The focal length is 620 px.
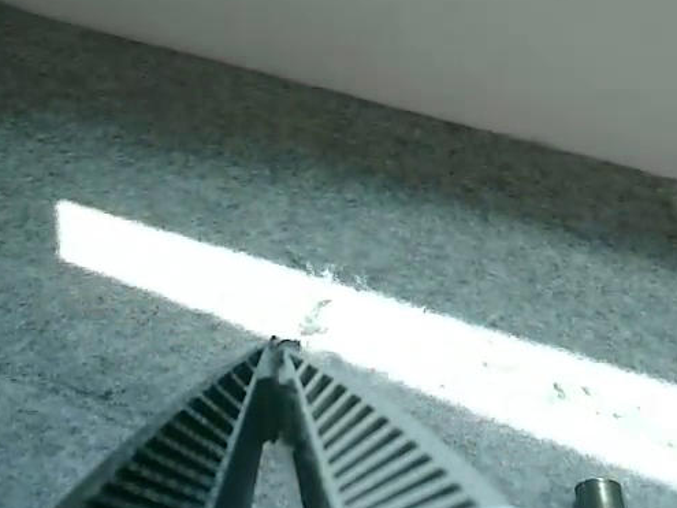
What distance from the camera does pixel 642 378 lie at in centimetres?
30.3

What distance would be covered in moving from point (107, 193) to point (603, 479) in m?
0.280

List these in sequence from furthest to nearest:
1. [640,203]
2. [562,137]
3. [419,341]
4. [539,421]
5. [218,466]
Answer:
[562,137]
[640,203]
[419,341]
[539,421]
[218,466]

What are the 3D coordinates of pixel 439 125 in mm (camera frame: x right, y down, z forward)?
(72, -92, 448)

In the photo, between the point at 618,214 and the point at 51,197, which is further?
the point at 618,214

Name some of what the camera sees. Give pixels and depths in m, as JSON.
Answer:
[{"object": "sunlit strip", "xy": [447, 352], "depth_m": 0.296}]

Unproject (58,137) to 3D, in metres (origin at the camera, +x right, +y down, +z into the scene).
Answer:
(-0.171, -0.071, 0.372)

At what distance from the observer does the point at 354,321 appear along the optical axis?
0.301 metres

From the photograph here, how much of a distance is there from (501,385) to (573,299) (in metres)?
0.080

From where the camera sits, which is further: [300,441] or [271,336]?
[271,336]

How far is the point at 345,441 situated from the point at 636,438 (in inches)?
8.91

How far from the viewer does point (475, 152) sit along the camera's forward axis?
42.9 centimetres

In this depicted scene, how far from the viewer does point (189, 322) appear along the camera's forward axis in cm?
28.5

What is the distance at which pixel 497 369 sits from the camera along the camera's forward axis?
11.53 inches

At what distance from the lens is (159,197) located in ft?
1.135

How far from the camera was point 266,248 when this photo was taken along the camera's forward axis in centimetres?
32.8

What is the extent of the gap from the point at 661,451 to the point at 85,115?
0.369 meters

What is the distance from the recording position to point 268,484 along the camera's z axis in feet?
0.768
